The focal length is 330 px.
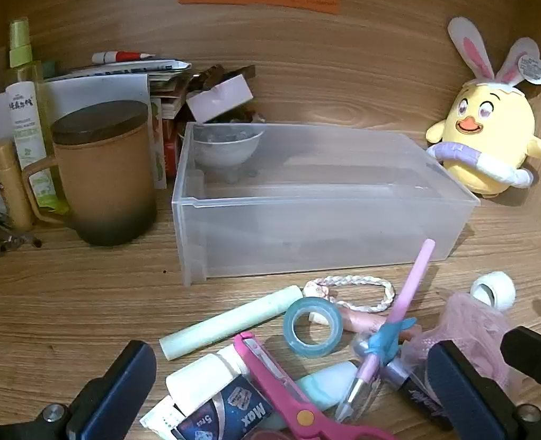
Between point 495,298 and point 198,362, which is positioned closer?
point 198,362

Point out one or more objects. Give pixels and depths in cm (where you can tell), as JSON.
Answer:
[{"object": "brown lidded mug", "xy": [104, 174], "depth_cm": 23.7}, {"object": "clear plastic bin", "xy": [319, 227]}, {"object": "small bowl", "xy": [227, 147], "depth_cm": 35.7}]

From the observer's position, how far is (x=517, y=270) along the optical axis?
0.289m

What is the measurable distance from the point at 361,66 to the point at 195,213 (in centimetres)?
35.7

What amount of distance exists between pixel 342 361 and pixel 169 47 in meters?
0.411

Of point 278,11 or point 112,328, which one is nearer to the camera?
point 112,328

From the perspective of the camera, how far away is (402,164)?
376mm

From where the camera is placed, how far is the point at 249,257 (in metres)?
0.249

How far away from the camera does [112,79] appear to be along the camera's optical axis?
257 mm

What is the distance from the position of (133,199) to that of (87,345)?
0.130 m

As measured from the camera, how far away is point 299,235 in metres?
0.243

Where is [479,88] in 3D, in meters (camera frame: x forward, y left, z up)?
(0.373, -0.295, 0.200)

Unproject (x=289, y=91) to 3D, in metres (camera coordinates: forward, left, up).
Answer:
(0.437, -0.024, 0.182)

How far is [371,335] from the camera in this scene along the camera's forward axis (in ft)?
0.639

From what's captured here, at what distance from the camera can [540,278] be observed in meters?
0.279

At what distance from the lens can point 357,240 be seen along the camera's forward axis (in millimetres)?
258

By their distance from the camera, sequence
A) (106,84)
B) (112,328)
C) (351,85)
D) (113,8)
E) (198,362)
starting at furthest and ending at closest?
(351,85) > (113,8) > (106,84) > (112,328) > (198,362)

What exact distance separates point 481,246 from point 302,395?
0.288 meters
